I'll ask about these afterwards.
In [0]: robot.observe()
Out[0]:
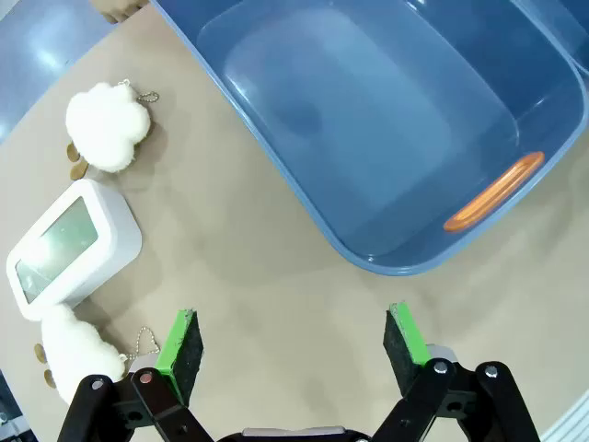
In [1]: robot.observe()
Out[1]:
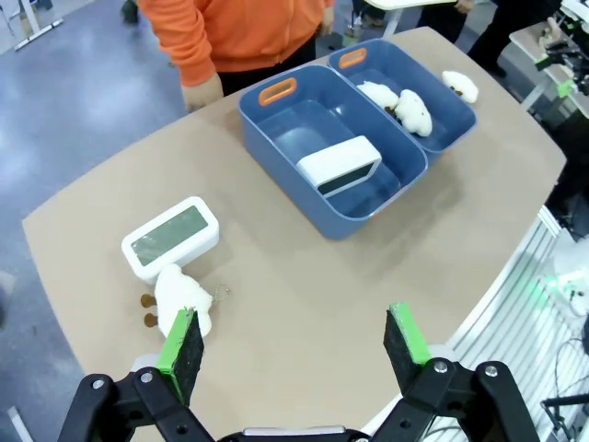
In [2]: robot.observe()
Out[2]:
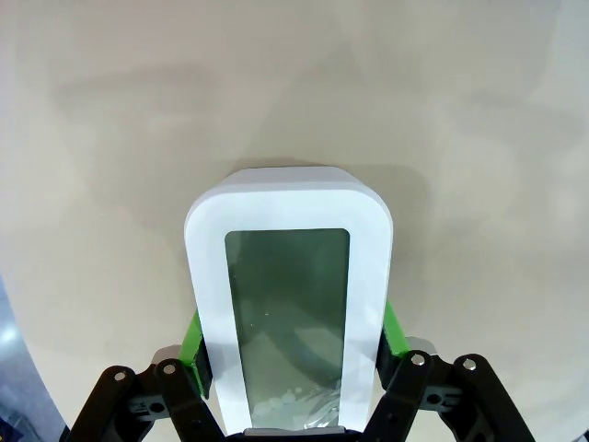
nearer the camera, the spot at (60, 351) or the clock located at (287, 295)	clock located at (287, 295)
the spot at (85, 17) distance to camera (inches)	4.7
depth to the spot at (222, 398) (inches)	5.0
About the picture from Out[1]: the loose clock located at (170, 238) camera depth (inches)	17.4
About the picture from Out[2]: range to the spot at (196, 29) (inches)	4.9
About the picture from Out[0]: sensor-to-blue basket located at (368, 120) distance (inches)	9.5
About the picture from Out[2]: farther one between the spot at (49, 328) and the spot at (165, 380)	spot at (49, 328)
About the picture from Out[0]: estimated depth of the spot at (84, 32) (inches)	55.6
